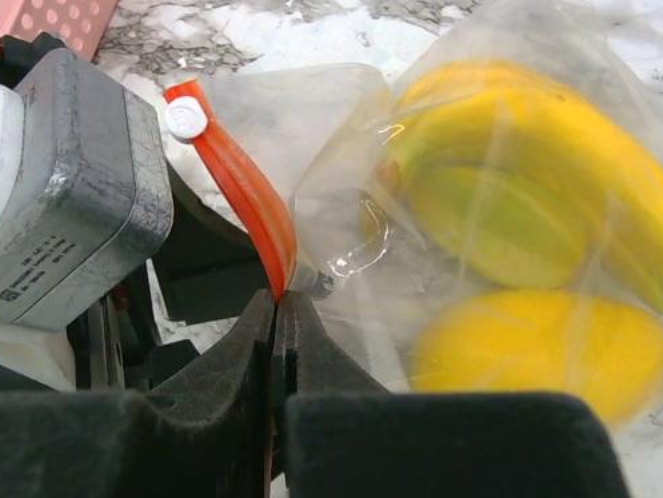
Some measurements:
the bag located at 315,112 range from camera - 34.5 cm
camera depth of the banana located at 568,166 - 26.1 cm
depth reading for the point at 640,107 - 31.8 cm
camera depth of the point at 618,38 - 33.0 cm
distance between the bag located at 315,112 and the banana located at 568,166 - 16.0 cm
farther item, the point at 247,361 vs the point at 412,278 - The point at 412,278
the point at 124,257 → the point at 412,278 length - 22.8 cm
